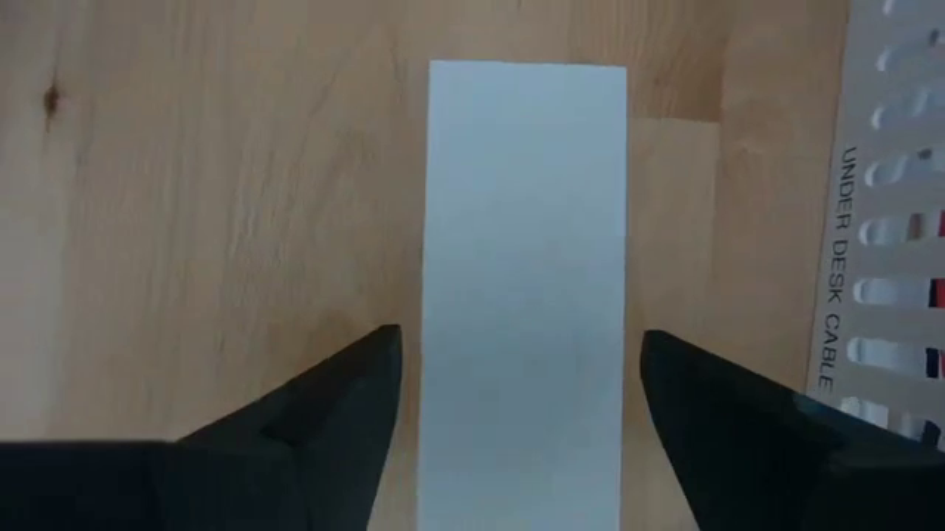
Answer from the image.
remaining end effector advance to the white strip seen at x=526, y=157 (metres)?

0.038

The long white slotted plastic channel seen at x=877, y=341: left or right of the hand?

right

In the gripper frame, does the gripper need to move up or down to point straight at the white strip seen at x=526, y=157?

up

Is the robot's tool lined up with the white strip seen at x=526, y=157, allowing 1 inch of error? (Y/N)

N

